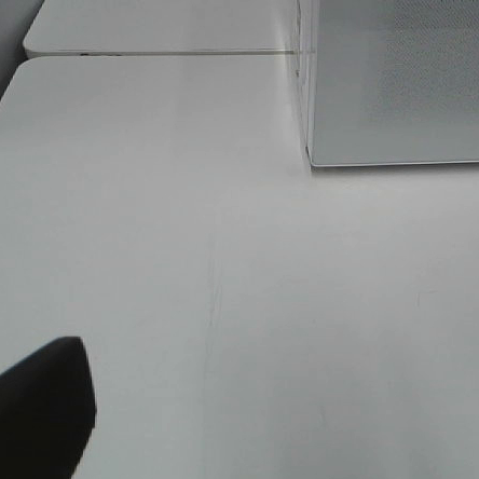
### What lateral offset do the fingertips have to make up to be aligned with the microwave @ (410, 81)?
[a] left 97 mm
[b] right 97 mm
[b] right 97 mm

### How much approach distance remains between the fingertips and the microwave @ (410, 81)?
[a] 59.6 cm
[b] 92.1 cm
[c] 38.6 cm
[c] 38.6 cm

